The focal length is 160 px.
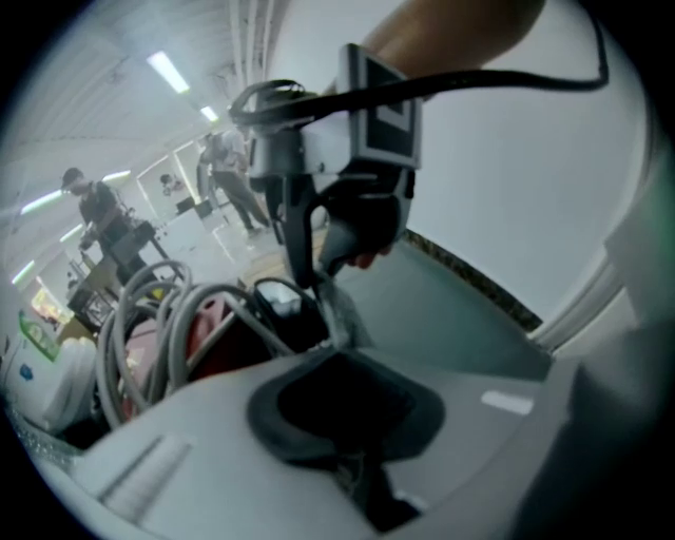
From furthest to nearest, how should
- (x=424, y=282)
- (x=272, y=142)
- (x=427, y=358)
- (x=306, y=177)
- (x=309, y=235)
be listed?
(x=424, y=282)
(x=427, y=358)
(x=309, y=235)
(x=306, y=177)
(x=272, y=142)

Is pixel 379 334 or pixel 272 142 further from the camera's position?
pixel 379 334

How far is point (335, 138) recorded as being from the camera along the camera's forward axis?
64 millimetres

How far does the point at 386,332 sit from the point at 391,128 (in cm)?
53.3

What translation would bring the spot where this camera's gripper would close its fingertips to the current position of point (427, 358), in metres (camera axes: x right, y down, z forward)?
(0.259, 0.210, 0.299)

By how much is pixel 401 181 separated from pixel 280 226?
0.332ft

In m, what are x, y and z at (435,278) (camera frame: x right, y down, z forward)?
(0.419, 0.036, 0.635)

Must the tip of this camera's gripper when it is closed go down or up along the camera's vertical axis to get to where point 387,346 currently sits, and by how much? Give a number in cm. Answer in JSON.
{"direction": "down", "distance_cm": 18.5}

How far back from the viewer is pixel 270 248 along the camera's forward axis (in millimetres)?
1607

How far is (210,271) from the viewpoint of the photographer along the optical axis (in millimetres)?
1543

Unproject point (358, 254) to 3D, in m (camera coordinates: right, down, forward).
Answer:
(0.018, -0.015, 0.147)

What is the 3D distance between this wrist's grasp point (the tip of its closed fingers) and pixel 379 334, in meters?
0.438

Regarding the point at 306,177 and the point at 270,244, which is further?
the point at 270,244

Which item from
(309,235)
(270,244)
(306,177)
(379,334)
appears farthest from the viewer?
(270,244)

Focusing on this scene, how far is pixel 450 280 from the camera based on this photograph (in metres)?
0.613

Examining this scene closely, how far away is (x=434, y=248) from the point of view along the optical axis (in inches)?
27.49

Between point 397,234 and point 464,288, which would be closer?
point 397,234

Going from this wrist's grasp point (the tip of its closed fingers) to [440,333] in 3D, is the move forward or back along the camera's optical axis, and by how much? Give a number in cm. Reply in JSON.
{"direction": "forward", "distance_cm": 34.7}

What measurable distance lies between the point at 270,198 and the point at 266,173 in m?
0.041

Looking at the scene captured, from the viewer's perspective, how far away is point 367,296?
0.628 m

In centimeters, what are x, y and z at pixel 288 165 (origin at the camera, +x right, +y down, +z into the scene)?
(-3.3, -6.9, 9.0)

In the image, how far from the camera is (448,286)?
1.939 ft

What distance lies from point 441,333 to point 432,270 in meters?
0.317

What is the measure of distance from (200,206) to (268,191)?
588.0 centimetres

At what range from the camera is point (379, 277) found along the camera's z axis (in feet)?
2.290

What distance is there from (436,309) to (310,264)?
1.843ft

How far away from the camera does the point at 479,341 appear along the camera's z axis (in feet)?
1.310
